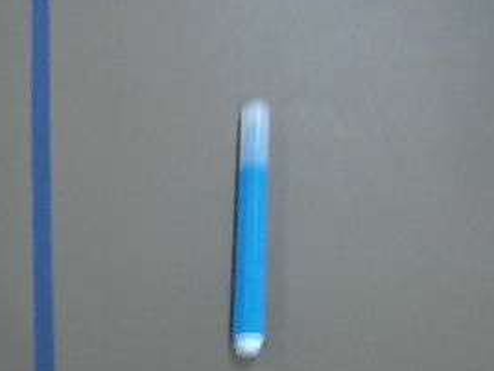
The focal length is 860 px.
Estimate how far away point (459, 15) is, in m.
0.51
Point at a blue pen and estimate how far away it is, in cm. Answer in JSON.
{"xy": [249, 301], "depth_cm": 43.9}
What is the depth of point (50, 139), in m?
0.47
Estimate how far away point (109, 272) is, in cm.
44.9
